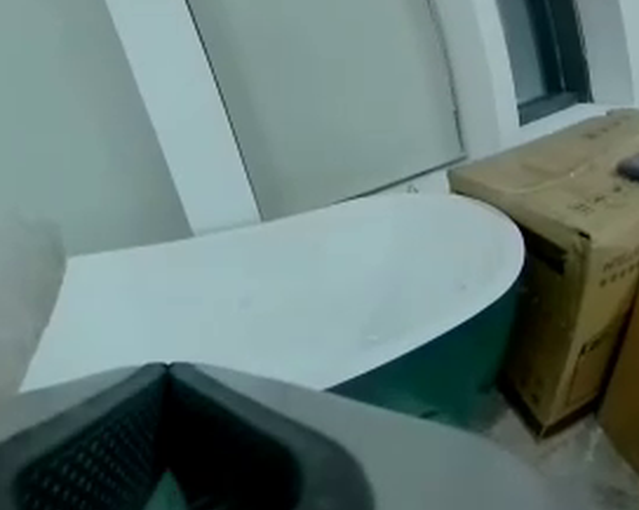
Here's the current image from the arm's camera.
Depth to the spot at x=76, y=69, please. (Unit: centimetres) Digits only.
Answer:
78.9
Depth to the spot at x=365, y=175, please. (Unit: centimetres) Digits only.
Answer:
124.8
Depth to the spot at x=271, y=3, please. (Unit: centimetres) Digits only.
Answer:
90.9
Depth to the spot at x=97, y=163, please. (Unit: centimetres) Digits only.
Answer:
93.7
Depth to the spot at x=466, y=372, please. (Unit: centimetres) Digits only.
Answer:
65.2
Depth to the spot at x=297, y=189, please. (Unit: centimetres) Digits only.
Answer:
118.7
